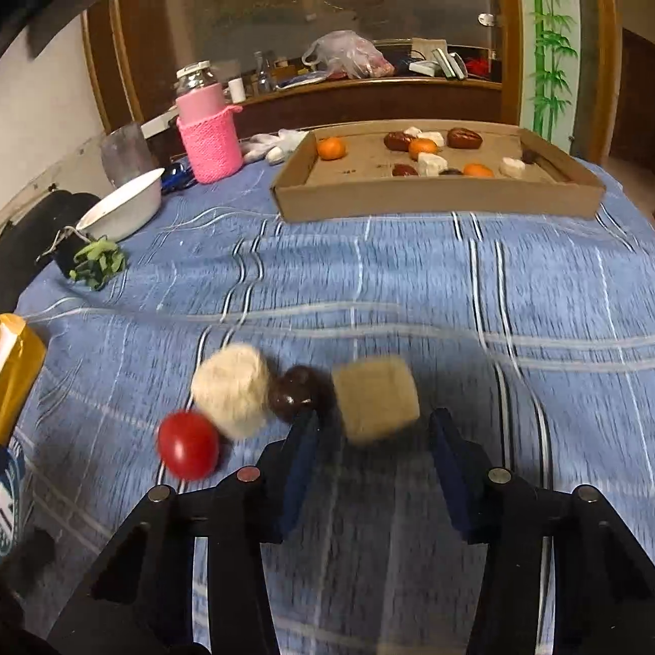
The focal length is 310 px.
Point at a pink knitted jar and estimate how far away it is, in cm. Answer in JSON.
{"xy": [209, 136], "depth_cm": 31.1}
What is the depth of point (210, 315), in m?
0.18
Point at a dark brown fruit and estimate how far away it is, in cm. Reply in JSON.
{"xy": [300, 392], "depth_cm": 12.4}
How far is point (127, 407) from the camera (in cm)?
14.1
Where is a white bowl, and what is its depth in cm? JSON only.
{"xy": [124, 204], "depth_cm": 26.0}
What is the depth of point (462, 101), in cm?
54.6
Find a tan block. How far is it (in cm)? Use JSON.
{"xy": [376, 403], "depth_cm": 11.1}
